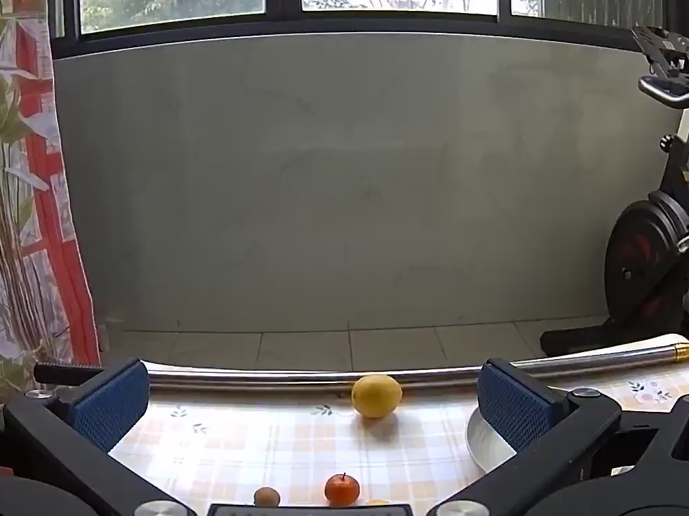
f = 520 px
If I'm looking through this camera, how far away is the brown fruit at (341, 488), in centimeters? 46.7 cm
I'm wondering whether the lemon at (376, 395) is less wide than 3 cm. No
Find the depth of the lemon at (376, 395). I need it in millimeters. 588 mm
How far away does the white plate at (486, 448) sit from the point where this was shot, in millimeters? 526 mm
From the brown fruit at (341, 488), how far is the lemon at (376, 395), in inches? 5.6 in
